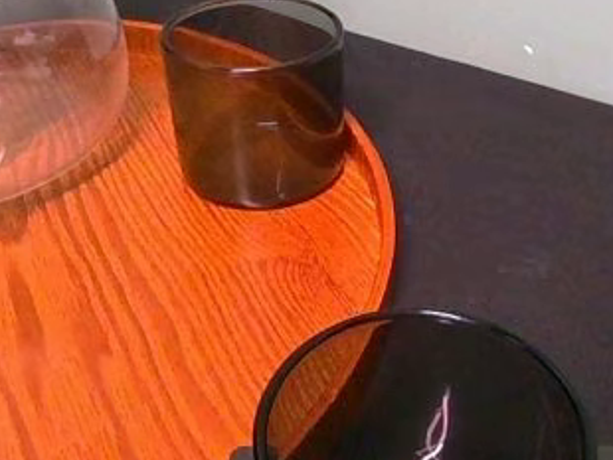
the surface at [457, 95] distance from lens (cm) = 37
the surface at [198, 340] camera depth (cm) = 25
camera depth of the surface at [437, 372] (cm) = 18
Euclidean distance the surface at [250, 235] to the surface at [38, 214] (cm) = 8
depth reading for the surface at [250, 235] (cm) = 29
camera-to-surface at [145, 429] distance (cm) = 22
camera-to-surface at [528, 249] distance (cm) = 28
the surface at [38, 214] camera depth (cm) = 30
